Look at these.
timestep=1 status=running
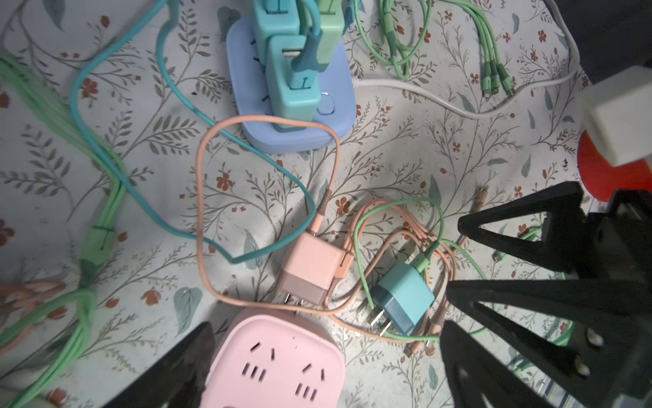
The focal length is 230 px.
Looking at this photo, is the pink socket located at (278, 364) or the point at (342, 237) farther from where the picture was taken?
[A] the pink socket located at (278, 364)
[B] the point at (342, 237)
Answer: B
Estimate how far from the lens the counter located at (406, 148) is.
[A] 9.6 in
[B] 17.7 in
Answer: A
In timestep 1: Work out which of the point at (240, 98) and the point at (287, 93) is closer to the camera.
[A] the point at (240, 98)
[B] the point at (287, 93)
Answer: B
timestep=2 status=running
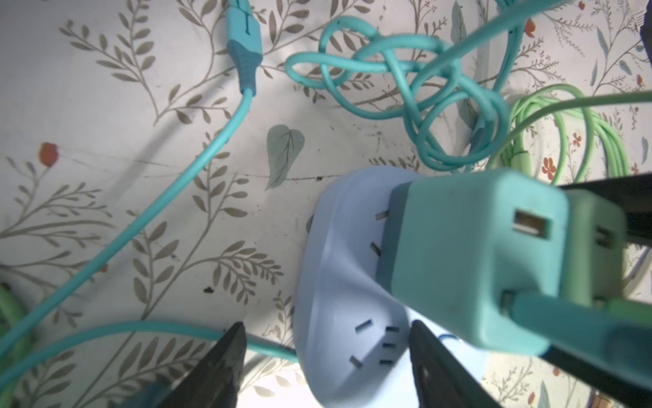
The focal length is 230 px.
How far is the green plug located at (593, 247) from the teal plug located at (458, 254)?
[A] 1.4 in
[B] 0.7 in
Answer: A
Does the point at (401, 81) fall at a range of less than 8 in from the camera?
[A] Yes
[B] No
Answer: A
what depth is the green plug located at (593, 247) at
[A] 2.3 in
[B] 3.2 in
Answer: A
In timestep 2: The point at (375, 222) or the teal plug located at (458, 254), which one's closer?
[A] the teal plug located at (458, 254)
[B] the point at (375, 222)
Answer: A
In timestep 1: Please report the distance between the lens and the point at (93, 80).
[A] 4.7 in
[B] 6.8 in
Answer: B
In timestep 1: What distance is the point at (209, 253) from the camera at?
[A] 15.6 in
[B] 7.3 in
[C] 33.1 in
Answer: B
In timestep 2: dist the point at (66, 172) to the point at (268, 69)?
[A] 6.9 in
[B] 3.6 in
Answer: B
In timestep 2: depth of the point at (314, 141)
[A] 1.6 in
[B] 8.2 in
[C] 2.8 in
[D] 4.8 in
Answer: D
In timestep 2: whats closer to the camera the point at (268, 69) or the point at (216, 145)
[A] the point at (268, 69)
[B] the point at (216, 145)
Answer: B
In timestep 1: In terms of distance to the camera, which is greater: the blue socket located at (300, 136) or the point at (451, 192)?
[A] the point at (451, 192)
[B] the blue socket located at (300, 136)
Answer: A
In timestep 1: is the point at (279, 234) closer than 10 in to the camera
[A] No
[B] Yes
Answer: B
